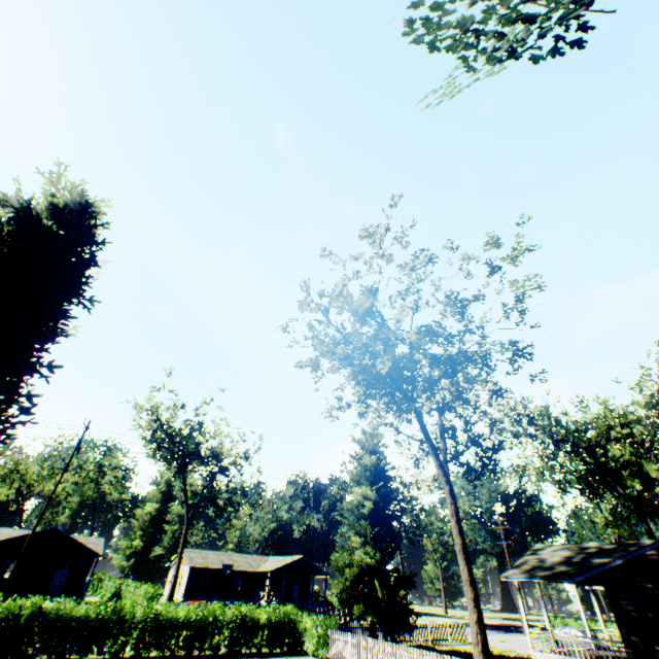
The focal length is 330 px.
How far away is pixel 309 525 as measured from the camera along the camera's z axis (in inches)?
2504

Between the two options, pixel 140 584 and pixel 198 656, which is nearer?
pixel 198 656

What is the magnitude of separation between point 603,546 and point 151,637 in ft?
91.4

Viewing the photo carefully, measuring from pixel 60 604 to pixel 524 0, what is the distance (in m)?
28.4

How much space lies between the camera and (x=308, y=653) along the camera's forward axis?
20.4 meters

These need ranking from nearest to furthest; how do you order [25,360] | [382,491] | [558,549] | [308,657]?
[25,360] < [308,657] < [558,549] < [382,491]

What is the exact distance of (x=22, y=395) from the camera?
13984 mm

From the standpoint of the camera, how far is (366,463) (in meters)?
30.4

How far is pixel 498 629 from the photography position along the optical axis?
42406mm

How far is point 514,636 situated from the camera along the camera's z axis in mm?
35344

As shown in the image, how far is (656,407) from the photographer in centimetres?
2320

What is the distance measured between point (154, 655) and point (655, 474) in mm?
40982

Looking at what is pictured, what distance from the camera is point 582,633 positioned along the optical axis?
28562 mm

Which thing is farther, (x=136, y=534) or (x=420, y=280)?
(x=136, y=534)

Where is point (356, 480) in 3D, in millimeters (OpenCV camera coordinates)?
(2572, 14221, 31062)

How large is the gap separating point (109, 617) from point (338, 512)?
58.7m

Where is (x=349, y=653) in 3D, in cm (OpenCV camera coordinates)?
(110, 1772, 1803)

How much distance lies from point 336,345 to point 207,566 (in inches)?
1731

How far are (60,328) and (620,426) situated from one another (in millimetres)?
48452

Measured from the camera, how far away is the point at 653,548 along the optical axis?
16453 mm

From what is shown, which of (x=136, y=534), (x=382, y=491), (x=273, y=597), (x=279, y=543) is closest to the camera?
(x=382, y=491)

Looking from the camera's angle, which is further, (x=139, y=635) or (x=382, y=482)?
(x=382, y=482)

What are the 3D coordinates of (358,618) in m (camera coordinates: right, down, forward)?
(2.14, 21.04, 24.00)
